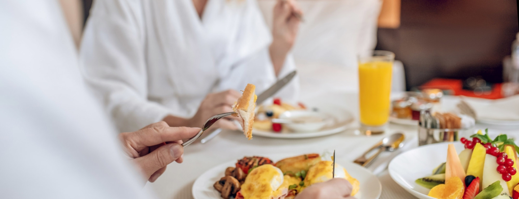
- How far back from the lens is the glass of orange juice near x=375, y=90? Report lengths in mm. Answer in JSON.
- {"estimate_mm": 1050}
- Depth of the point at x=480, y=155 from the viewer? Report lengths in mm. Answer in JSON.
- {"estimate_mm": 711}
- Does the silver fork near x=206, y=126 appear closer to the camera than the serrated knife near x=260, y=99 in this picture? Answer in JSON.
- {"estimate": true}
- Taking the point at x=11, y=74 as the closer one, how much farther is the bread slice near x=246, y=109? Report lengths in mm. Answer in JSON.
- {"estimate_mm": 240}
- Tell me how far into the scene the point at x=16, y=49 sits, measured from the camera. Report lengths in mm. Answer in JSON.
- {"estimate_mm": 421}
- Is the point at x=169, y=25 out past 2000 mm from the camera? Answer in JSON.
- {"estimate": false}
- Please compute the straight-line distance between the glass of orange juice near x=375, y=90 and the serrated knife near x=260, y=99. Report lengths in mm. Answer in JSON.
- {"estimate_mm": 252}
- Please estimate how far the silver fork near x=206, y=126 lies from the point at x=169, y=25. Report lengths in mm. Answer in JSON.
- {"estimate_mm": 666}
